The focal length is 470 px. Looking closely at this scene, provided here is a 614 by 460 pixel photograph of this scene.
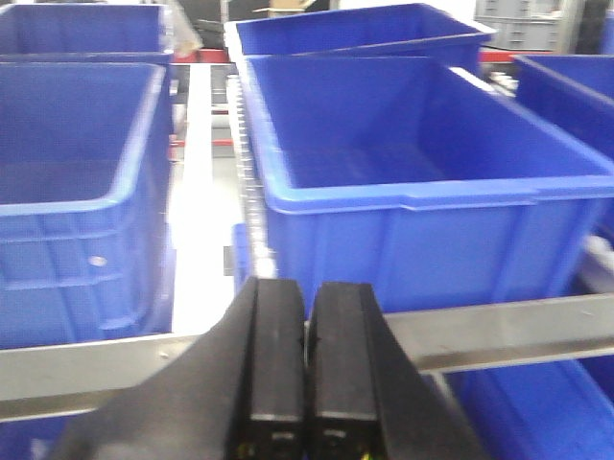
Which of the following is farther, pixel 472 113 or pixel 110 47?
pixel 110 47

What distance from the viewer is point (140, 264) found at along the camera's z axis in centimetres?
46.3

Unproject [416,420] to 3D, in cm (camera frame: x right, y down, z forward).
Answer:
(1.8, 3.2, 7.4)

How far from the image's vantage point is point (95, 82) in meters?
0.731

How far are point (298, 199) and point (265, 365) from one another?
317mm

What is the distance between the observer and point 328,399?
8.1cm

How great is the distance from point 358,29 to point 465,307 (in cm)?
84.5

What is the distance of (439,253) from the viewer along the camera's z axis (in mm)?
480

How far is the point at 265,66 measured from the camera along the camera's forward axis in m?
0.808

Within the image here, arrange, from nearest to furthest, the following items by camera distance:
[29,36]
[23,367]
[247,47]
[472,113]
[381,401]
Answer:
[381,401] → [23,367] → [472,113] → [247,47] → [29,36]

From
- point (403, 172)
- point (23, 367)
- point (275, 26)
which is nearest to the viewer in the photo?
point (23, 367)

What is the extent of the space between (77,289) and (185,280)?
158 millimetres

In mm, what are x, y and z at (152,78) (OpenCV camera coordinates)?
(-216, -197, 707)

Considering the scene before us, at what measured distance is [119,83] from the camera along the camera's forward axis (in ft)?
2.415

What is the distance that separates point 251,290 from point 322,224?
1.061 ft

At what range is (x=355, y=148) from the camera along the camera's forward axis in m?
0.907

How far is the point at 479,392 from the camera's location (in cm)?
91.8

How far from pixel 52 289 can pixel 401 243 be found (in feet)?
1.062

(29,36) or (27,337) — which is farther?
(29,36)

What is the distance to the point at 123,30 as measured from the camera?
44.27 inches

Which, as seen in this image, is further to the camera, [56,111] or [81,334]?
[56,111]

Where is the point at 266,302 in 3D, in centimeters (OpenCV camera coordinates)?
(-0.7, 2.1, 10.8)

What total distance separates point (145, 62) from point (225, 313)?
0.734 m
